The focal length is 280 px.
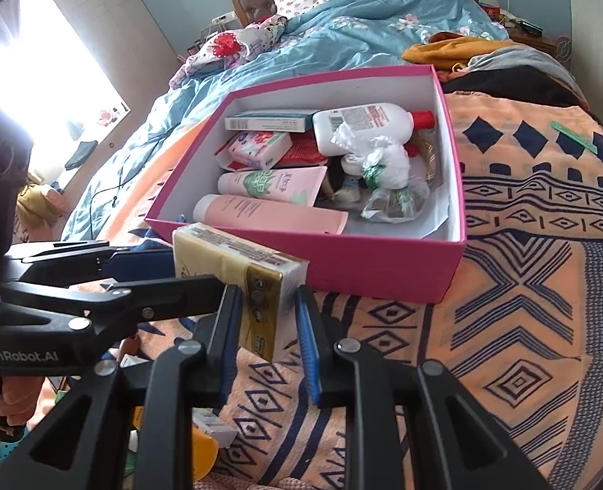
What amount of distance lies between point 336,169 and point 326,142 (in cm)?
3.9

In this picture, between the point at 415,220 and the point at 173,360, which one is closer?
the point at 173,360

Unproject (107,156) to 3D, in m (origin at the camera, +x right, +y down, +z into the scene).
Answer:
(-1.583, -0.714, 1.805)

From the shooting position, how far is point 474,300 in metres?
0.223

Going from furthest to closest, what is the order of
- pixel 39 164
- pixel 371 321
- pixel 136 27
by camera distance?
pixel 136 27
pixel 39 164
pixel 371 321

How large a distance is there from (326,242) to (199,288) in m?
0.098

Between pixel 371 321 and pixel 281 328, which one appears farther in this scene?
pixel 371 321

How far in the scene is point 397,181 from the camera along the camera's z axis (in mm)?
240

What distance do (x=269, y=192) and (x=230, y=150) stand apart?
0.352 ft

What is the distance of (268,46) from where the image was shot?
1080 mm

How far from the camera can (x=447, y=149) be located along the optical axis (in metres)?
0.222

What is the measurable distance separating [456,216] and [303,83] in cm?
27.0

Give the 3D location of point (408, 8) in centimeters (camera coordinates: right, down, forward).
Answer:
(56.6, -109.7, 90.5)

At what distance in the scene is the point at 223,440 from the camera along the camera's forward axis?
0.205 metres

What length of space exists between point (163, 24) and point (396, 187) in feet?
9.690

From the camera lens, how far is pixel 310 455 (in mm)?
197

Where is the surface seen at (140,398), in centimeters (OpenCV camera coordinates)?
(-4.4, 4.6, 6.2)

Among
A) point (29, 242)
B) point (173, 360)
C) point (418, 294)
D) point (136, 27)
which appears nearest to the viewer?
point (173, 360)

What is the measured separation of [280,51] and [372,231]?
926 mm

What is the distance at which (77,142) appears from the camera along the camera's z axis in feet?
5.689

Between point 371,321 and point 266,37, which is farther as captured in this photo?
point 266,37

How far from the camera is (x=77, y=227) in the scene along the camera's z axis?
2.587 feet

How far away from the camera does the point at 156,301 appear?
0.100m
